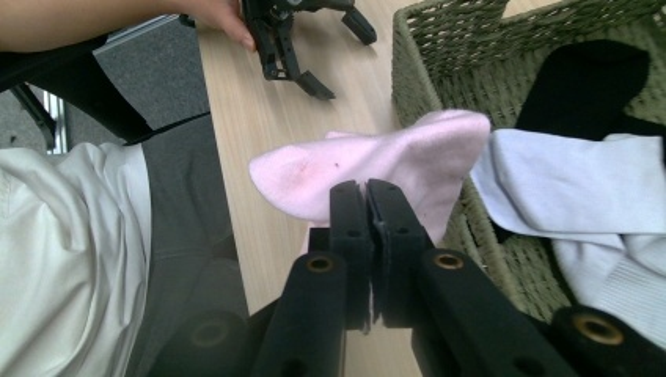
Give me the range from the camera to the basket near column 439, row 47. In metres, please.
The basket near column 439, row 47 sits about 0.291m away.
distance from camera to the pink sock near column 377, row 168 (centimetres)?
The camera is 13.0cm from the pink sock near column 377, row 168.
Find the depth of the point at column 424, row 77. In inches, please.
Estimated at 8.9in.
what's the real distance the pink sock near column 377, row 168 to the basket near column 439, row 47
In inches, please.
Roughly 8.3in in a straight line.
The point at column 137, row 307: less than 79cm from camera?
Yep.
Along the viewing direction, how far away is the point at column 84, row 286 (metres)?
Around 0.346m.
